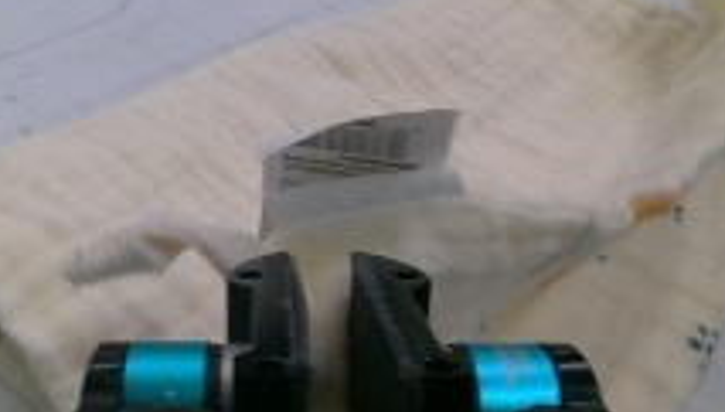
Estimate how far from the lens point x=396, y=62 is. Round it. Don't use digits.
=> ten inches
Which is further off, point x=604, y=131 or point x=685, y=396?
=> point x=604, y=131
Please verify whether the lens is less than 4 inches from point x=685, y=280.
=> no
